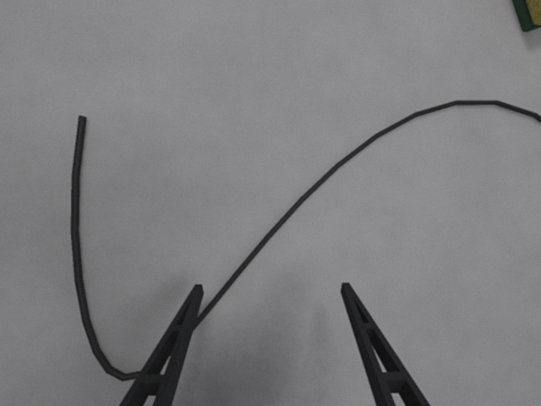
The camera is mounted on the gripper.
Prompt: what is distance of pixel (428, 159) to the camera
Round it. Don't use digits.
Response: fifteen centimetres

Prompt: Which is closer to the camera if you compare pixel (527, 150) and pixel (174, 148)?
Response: pixel (174, 148)

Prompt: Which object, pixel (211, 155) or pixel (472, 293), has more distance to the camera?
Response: pixel (472, 293)

